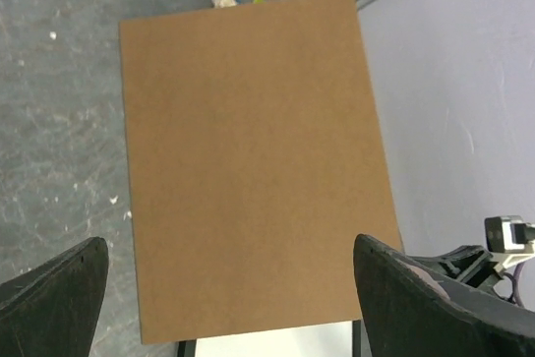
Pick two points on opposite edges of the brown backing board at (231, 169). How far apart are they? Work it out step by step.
Physical size ≈ 29.6 cm
Edge pixels: (130, 182), (383, 152)
Size in pixels = sqrt((383 - 130)^2 + (182 - 152)^2) = 255 px
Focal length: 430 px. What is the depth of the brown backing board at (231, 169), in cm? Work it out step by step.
Depth = focal length * physical size / size in pixels = 430 * 29.6 / 255 = 49.9 cm
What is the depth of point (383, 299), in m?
0.117
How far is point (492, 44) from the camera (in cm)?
75.0
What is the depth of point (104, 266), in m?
0.143
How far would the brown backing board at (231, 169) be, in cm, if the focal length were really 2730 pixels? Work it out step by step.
Depth = focal length * physical size / size in pixels = 2730 * 29.6 / 255 = 316.9 cm
